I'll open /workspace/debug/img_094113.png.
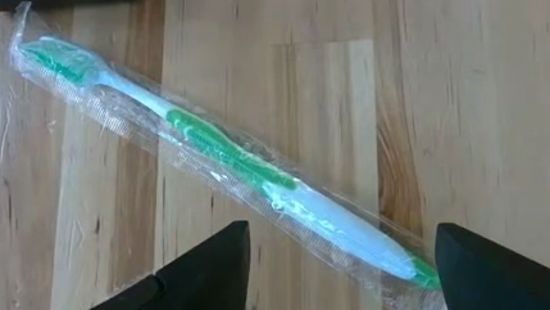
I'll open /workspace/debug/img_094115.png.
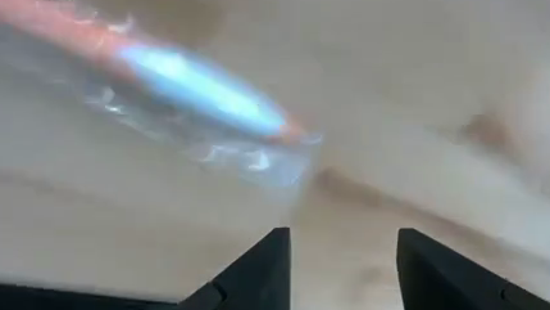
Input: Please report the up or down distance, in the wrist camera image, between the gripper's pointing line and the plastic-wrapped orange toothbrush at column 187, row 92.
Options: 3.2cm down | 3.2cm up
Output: 3.2cm up
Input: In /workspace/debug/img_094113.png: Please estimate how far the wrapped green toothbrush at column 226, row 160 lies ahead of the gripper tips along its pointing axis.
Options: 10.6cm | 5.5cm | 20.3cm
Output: 5.5cm
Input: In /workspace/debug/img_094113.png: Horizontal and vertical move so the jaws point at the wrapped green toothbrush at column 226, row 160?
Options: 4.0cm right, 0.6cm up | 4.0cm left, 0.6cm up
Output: 4.0cm left, 0.6cm up
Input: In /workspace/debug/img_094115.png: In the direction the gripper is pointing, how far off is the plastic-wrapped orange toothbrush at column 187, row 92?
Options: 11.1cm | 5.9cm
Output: 5.9cm
